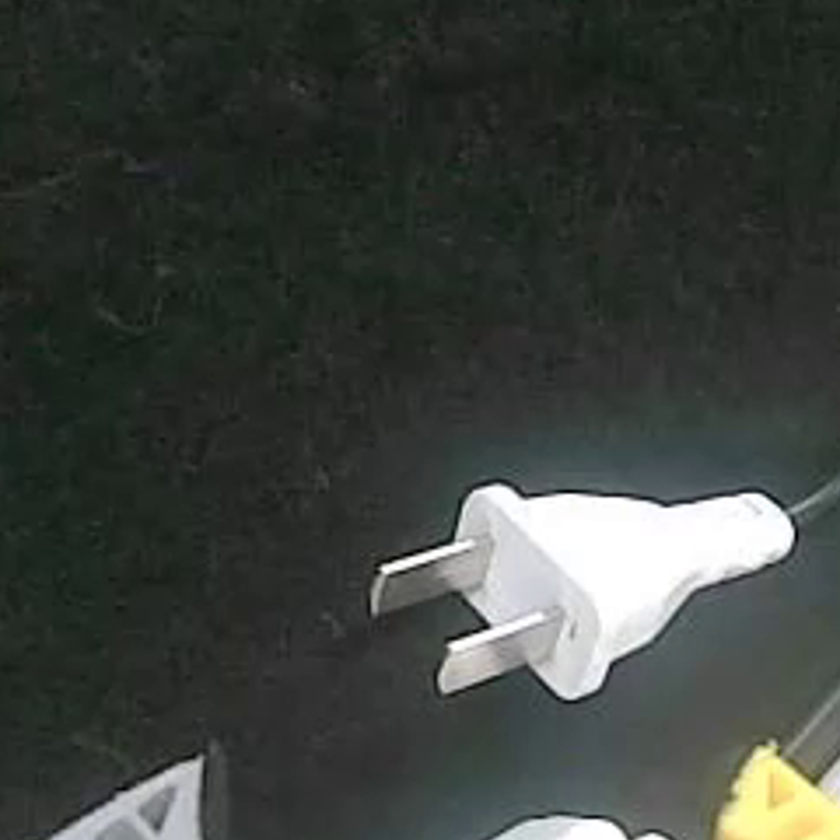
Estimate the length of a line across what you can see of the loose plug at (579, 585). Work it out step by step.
Actual size ≈ 2.1 cm
Edge pixels: (575, 698), (584, 495)
Apparent size = √((584 - 575)² + (698 - 495)²) = 203 px
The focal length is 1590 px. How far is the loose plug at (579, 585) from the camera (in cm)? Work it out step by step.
Depth = focal length × actual size / apparent size = 1590 × 2.1 / 203 = 16.4 cm
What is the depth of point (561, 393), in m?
0.176
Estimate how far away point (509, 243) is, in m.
0.176
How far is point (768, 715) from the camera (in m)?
0.182
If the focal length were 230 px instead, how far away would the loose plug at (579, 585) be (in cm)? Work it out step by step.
Depth = focal length × actual size / apparent size = 230 × 2.1 / 203 = 2.4 cm
